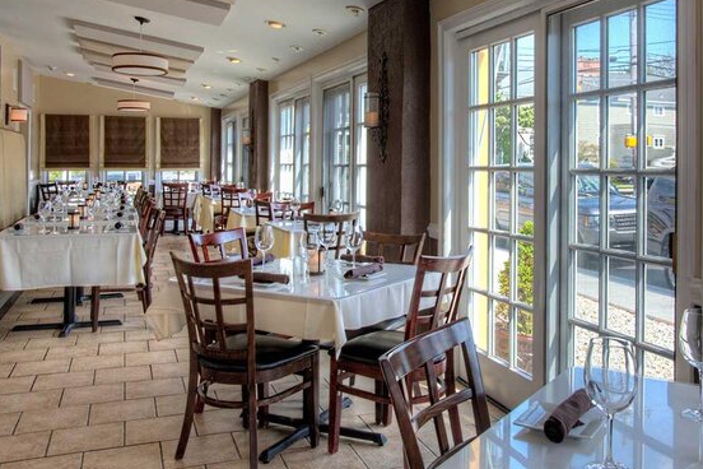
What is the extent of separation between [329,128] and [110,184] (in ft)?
25.5

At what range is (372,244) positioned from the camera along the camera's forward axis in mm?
5214

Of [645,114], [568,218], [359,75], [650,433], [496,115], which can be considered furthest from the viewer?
[359,75]

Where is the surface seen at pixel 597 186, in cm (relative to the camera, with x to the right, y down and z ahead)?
(124, -24, 303)

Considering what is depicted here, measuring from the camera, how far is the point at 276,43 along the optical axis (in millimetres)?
6819

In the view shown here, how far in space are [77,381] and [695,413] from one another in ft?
12.3

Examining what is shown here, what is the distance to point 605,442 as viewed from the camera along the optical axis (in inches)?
51.4

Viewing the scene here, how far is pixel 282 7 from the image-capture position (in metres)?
5.27

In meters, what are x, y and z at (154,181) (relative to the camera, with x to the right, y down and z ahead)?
(-4.54, -1.24, 14.79)

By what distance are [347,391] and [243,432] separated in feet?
2.32

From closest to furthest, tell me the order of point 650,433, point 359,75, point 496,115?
1. point 650,433
2. point 496,115
3. point 359,75

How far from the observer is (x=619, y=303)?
295cm

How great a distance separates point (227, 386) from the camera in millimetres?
4179

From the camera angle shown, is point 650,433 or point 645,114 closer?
point 650,433

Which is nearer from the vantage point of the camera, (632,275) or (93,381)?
(632,275)

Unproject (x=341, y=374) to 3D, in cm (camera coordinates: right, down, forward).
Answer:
(-4, 68, 308)

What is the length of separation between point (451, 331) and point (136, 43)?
7716mm

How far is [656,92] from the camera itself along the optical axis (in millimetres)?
2662

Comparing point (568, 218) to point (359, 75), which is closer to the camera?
point (568, 218)

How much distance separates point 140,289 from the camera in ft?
19.9

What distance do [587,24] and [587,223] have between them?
1025mm

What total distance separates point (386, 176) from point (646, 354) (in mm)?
2371

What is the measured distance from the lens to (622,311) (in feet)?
9.64
